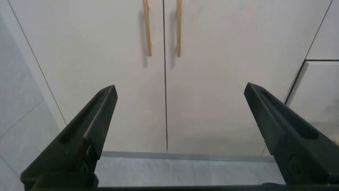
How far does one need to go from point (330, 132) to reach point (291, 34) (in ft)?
1.496

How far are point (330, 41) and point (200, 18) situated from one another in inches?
14.24

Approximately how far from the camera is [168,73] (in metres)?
0.535

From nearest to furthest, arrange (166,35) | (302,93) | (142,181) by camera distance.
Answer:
(166,35) → (302,93) → (142,181)

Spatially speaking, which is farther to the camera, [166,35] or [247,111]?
[247,111]

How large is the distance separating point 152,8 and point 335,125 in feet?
2.477

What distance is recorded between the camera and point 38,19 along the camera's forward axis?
0.463 m

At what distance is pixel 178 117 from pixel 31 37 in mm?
517

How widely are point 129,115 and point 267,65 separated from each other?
1.586 ft

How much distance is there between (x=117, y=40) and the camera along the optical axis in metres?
0.483

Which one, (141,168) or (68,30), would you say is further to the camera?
(141,168)

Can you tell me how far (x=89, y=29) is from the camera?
0.470m

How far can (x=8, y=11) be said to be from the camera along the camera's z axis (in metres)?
0.458

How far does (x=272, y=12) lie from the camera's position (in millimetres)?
426

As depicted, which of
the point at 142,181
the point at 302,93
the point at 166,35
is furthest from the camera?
the point at 142,181

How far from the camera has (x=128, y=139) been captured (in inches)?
28.24

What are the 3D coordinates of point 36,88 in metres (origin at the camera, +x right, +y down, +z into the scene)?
(-0.444, -0.032, 0.577)

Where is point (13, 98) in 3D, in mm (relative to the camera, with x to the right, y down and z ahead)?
(-458, 0, 507)

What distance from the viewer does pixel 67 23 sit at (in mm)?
464

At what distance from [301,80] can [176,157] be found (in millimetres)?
593

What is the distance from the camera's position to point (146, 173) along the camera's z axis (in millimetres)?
793

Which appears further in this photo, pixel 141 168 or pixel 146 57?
pixel 141 168

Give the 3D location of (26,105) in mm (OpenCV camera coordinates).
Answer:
(-452, 22, 546)
